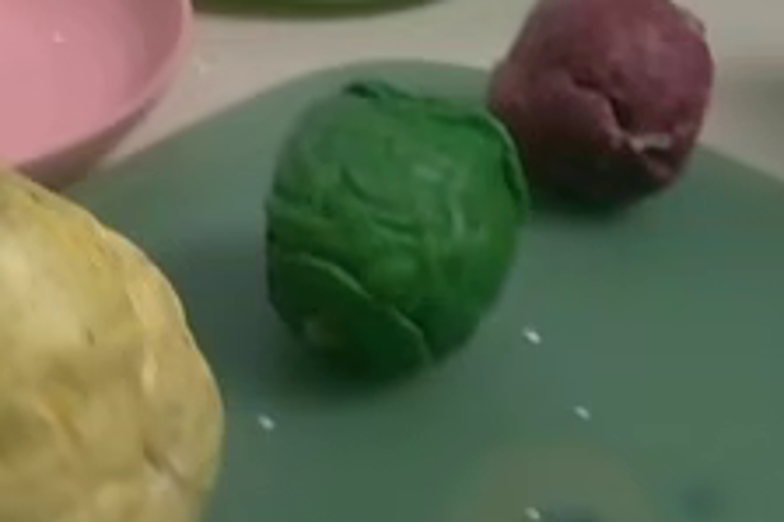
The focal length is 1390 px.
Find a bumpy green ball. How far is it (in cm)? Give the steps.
Pixel: (400, 187)
Edges: (350, 369), (427, 100)
Size in the image = √((427 - 350)² + (369 - 100)²) = 280 px
Physical size ≈ 5.7 cm
Distance = focal length × physical size / size in the image = 1390 × 5.7 / 280 = 28.3 cm
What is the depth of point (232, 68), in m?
0.402
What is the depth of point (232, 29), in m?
0.420
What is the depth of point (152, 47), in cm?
38.0
